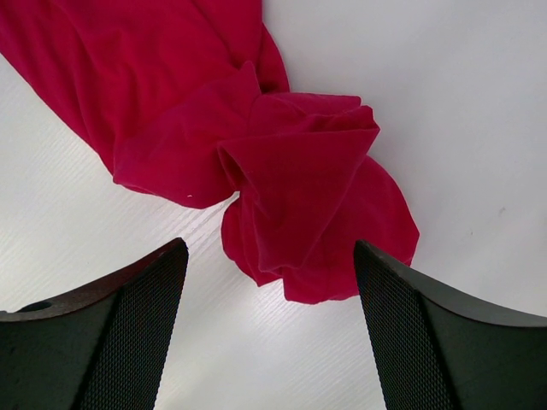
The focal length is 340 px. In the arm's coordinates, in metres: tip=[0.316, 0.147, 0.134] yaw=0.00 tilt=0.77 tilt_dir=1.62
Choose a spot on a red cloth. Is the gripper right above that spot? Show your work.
Red cloth: pixel (173, 87)
Spot straight below the gripper: (271, 235)
Error right in the picture ~ -0.081 m
Error up in the picture ~ 0.095 m
Picture right, in the arm's axes = (cos(yaw), sin(yaw)) = (cos(0.00), sin(0.00)) = (1.000, 0.000)
Picture up, in the arm's axes = (-sin(yaw), cos(yaw)) = (0.000, 1.000)
Move = error right * picture right + error up * picture up = -0.081 * (1.000, 0.000) + 0.095 * (0.000, 1.000) = (-0.081, 0.095) m
New position = tip + move = (0.316, 0.147) + (-0.081, 0.095) = (0.235, 0.242) m
Length of the move = sqrt((-0.081)**2 + 0.095**2) = 0.125 m
Lined up (within 0.02 m)? 0.125 >= 0.02, so no
